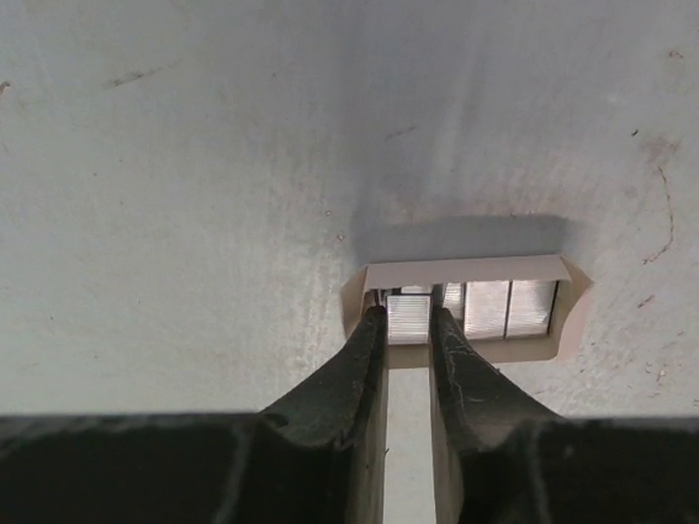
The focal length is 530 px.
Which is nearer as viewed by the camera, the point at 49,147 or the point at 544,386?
the point at 49,147

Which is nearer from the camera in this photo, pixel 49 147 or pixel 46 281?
pixel 49 147

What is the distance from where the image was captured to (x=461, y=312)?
0.148m

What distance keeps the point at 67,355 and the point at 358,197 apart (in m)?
0.113

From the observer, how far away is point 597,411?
7.39 inches

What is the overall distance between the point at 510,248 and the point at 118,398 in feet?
0.474

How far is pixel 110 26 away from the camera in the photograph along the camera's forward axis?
113 mm

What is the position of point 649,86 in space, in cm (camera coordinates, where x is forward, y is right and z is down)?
(11.0, 6.7, -3.9)

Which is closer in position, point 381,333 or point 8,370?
point 381,333

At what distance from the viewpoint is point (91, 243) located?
15.0cm

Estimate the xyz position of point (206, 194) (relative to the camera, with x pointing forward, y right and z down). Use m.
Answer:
(0.138, -0.035, -0.017)

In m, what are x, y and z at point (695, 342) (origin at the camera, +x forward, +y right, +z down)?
(0.161, 0.114, 0.027)

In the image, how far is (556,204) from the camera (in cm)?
13.2

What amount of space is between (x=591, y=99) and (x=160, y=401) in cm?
16.8

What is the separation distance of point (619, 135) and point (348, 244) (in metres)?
0.074

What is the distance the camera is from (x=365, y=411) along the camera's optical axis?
78 millimetres

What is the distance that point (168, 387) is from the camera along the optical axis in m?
0.189

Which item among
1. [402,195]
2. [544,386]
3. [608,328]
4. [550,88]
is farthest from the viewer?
[544,386]

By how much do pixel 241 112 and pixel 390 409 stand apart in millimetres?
118

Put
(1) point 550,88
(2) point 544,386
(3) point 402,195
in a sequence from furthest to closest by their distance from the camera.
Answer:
(2) point 544,386 > (3) point 402,195 > (1) point 550,88

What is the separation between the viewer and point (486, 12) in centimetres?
10.4

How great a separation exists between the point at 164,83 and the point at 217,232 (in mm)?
40

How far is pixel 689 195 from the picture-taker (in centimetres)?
12.7
